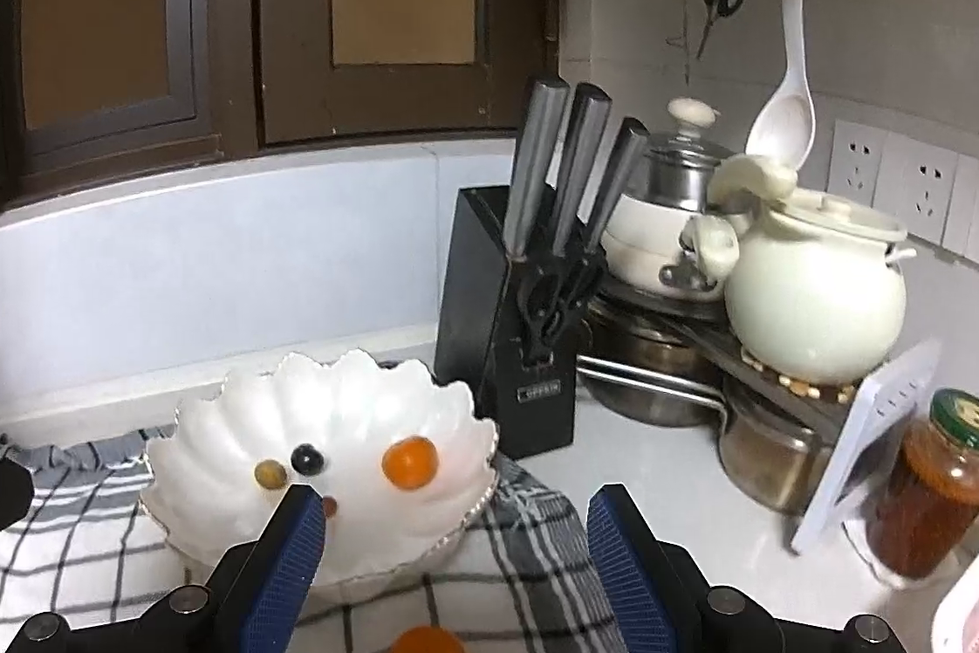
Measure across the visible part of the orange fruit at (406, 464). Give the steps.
Real size ≈ 4.6 cm
Edges: (384, 472), (437, 455)
Size in pixels = √((437 − 384)² + (472 − 455)²) = 56 px
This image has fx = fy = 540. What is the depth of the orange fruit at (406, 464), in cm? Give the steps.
Distance = focal length × real size / size in pixels = 540 × 4.6 / 56 = 44.4 cm
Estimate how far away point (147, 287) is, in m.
0.47
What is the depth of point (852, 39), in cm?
36.2
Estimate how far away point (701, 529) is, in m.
0.40
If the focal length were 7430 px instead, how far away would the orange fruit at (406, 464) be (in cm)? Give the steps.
Distance = focal length × real size / size in pixels = 7430 × 4.6 / 56 = 610.3 cm
